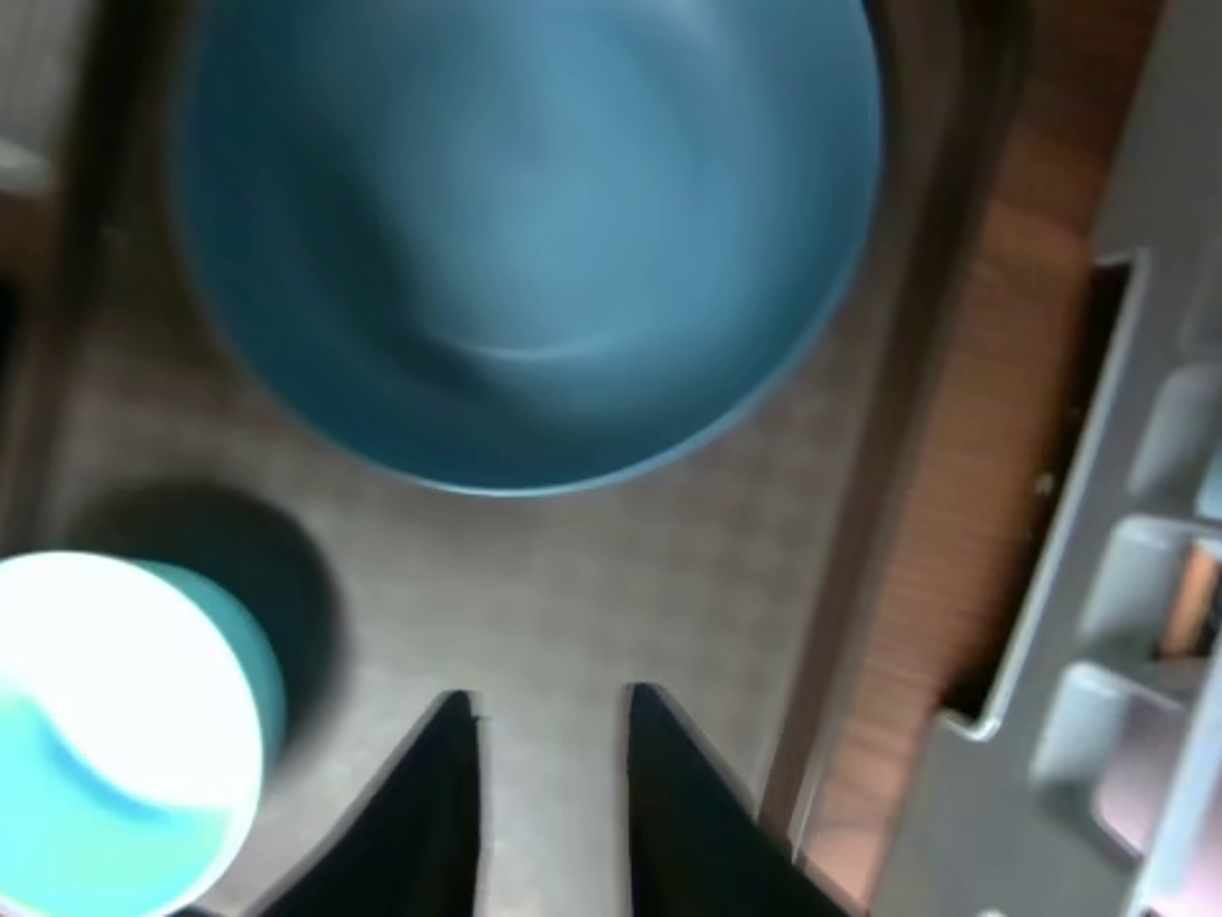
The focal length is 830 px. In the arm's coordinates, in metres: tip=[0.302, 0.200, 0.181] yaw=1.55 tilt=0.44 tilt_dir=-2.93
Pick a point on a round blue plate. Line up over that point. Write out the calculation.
Round blue plate: at (525, 194)
Where the gripper would land: (594, 557)
Error right in the image ≈ -0.024 m
Error up in the image ≈ 0.122 m
Image right, in the arm's axes = (cos(yaw), sin(yaw)) = (cos(1.55), sin(1.55)) = (0.021, 1.000)
Image up, in the arm's axes = (-sin(yaw), cos(yaw)) = (-1.000, 0.021)
Move = error right * image right + error up * image up = -0.024 * (0.021, 1.000) + 0.122 * (-1.000, 0.021) = (-0.123, -0.021) m
New position = tip + move = (0.302, 0.200) + (-0.123, -0.021) = (0.179, 0.179) m
Distance to move = sqrt((-0.123)^2 + (-0.021)^2) = 0.125 m
Lined up before the move (within 0.02 m)? 0.125 >= 0.02, so no
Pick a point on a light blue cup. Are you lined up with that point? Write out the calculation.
Light blue cup: at (85, 737)
Where the gripper would land: (594, 557)
Error right in the image ≈ -0.188 m
Error up in the image ≈ -0.070 m
Image right, in the arm's axes = (cos(yaw), sin(yaw)) = (cos(1.55), sin(1.55)) = (0.021, 1.000)
Image up, in the arm's axes = (-sin(yaw), cos(yaw)) = (-1.000, 0.021)
Move = error right * image right + error up * image up = -0.188 * (0.021, 1.000) + (-0.070) * (-1.000, 0.021) = (0.066, -0.189) m
New position = tip + move = (0.302, 0.200) + (0.066, -0.189) = (0.368, 0.011) m
Distance to move = sqrt(0.066^2 + (-0.189)^2) = 0.200 m
Lined up (within 0.02 m)? 0.200 >= 0.02, so no
